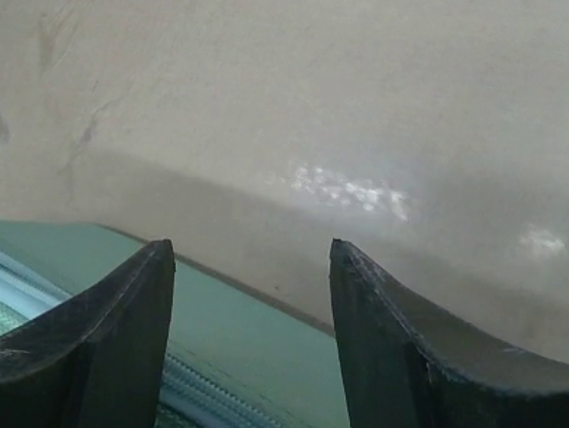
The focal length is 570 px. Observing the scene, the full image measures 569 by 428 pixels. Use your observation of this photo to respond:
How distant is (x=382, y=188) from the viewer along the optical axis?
8.37 inches

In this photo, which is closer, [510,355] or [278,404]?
[510,355]

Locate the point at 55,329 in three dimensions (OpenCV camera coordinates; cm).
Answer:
(-3.5, 1.8, 8.6)

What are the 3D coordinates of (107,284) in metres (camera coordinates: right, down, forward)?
(-0.034, 0.014, 0.109)

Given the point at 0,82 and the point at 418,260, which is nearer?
the point at 418,260

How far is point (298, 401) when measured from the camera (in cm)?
17.0

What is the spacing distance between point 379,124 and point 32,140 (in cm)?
19.9

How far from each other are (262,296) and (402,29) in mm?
118

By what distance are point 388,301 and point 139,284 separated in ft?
0.154

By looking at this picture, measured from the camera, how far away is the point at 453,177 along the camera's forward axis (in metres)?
0.201

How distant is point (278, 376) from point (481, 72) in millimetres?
124

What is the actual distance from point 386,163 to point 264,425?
107 mm

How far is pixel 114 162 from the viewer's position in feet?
0.909

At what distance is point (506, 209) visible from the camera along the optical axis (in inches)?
7.58

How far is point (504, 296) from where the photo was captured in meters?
0.191

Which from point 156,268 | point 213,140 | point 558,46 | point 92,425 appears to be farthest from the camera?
point 213,140

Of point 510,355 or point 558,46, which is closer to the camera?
point 510,355

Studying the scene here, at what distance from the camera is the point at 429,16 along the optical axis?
20.9cm

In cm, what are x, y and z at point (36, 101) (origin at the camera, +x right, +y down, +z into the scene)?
(-14.0, -6.3, 30.9)

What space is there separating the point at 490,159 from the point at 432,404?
0.146 meters

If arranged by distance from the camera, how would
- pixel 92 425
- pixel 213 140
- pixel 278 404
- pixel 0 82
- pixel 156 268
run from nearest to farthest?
pixel 92 425
pixel 156 268
pixel 278 404
pixel 213 140
pixel 0 82

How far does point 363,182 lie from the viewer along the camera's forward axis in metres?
0.216

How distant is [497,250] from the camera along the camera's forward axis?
193 mm
